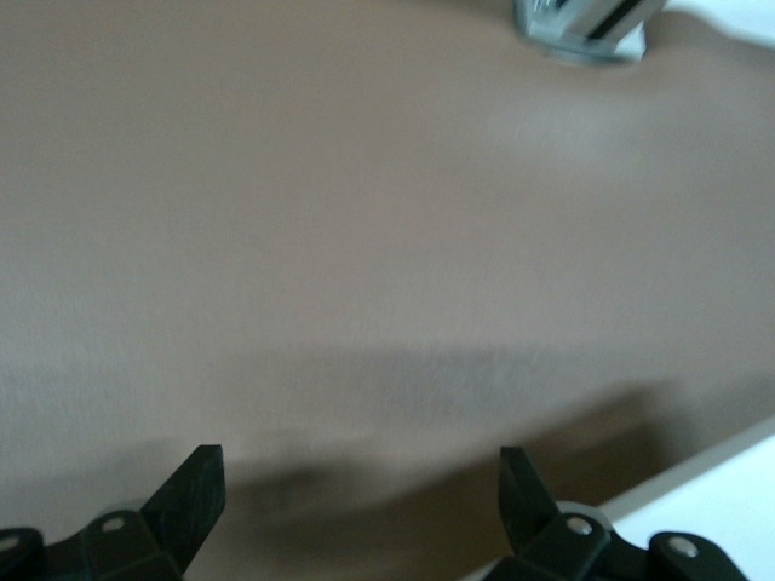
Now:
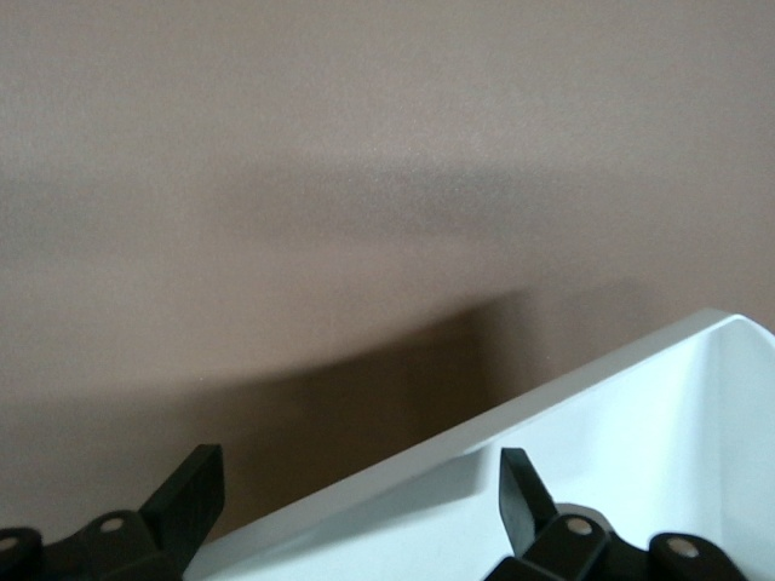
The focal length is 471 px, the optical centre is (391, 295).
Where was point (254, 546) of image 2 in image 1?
out of view
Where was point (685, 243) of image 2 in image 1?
out of view
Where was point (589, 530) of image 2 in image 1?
on the gripper
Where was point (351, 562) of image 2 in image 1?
out of view
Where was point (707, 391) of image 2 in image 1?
out of view
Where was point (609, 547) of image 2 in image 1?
on the gripper
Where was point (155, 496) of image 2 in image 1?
on the gripper
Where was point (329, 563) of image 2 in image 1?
out of view
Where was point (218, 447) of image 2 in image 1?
on the gripper
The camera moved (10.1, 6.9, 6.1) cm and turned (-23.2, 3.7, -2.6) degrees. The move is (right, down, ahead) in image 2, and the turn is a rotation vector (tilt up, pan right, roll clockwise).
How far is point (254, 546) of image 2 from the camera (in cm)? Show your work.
Match in image 1: out of view, so can't triangulate
Depth by eye ≈ 13.2 cm
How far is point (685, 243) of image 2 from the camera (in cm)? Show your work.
Match in image 1: out of view, so can't triangulate
Depth by eye ≈ 27.4 cm
